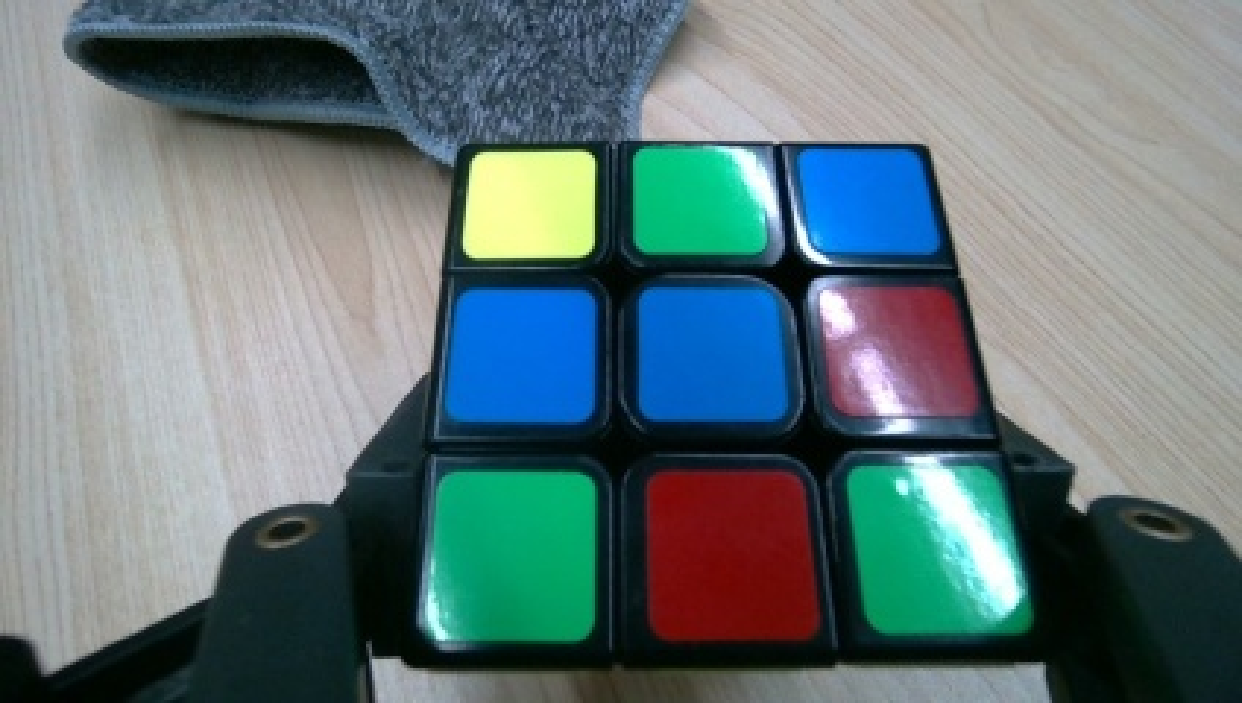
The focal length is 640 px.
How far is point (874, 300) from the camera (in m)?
0.075
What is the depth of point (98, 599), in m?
0.125
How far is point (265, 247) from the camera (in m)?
0.167
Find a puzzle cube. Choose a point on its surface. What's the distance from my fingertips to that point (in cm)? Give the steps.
Where the fingertips would meet: pixel (670, 388), depth ≈ 11.2 cm
Puzzle cube: pixel (710, 391), depth ≈ 7.0 cm
Forward = object depth - fingertip depth = 7.0 - 11.2 = -4.2 cm
Right of the fingertips ≈ 0.1 cm
Down from the fingertips ≈ -0.2 cm
Total distance = √(forward² + right² + down²) = √((-4.2)² + 0.1² + (-0.2)²) = 4.2 cm
